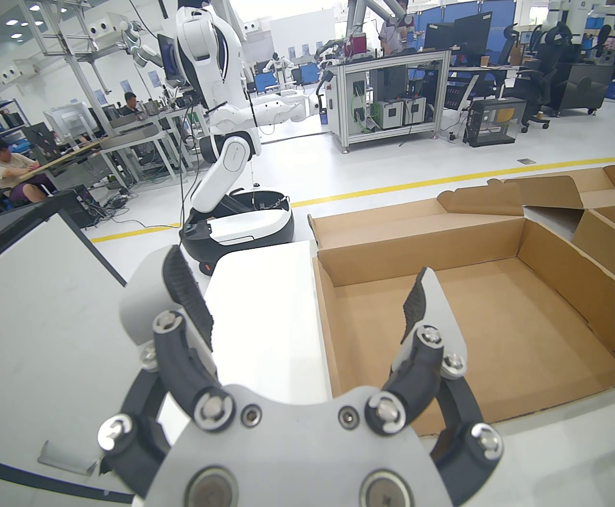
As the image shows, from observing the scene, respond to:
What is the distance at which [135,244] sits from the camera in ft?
6.853

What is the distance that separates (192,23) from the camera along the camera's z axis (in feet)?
2.574

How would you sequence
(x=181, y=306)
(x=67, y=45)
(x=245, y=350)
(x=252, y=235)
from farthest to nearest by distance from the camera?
(x=67, y=45), (x=252, y=235), (x=245, y=350), (x=181, y=306)

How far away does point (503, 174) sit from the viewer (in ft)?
6.289

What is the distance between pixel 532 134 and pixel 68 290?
407.2cm

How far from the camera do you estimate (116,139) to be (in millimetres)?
2923

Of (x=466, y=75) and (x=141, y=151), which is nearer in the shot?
(x=466, y=75)

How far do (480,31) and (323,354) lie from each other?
342.6 centimetres

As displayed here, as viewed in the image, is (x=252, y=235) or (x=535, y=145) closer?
(x=252, y=235)

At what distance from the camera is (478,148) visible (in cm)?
236.3

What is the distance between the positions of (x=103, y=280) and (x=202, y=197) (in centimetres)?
94.9

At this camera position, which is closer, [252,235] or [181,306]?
[181,306]

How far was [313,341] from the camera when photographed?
31.1 cm

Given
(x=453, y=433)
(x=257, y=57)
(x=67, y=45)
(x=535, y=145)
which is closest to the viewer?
(x=453, y=433)

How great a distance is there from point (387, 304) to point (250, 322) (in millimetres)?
203

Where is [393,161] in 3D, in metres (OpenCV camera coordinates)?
(1.016, -1.021, 2.445)

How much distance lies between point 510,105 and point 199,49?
10.092ft

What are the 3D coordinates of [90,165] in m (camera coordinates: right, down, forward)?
(-2.932, -1.278, 3.051)

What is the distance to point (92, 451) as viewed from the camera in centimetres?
35.4

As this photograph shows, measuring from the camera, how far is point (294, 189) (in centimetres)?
233.4

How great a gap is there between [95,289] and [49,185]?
11.283ft

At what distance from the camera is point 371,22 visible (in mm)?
2973

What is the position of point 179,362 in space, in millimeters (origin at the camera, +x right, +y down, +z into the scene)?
(-39, 34, 72)
